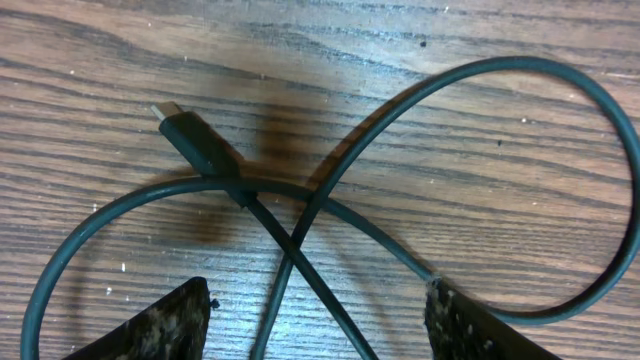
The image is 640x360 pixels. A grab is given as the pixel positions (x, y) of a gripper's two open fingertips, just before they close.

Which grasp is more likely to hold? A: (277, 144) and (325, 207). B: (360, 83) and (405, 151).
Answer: B

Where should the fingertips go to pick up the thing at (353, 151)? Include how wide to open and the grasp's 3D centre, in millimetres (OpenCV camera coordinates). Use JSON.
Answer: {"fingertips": [[363, 78], [413, 144]], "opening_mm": 28, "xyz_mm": [22, -22, 107]}

